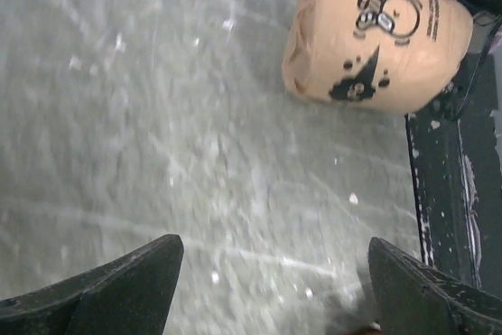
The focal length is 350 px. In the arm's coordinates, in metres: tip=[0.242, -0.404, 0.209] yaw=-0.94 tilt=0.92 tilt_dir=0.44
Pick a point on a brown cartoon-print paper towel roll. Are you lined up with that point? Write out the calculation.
Brown cartoon-print paper towel roll: at (380, 47)
Where the gripper would land if lowered vertically: (242, 229)
Error right in the picture ≈ 0.098 m
Error up in the picture ≈ 0.145 m
Picture right, in the arm's axes = (cos(yaw), sin(yaw)) = (cos(-0.94), sin(-0.94)) = (0.590, -0.808)
Picture up, in the arm's axes = (-sin(yaw), cos(yaw)) = (0.808, 0.590)
Move = error right * picture right + error up * picture up = 0.098 * (0.590, -0.808) + 0.145 * (0.808, 0.590) = (0.175, 0.006) m
New position = tip + move = (0.242, -0.404) + (0.175, 0.006) = (0.417, -0.398) m
Length of the move = sqrt(0.175^2 + 0.006^2) = 0.175 m
Lined up (within 0.02 m)? 0.175 >= 0.02, so no
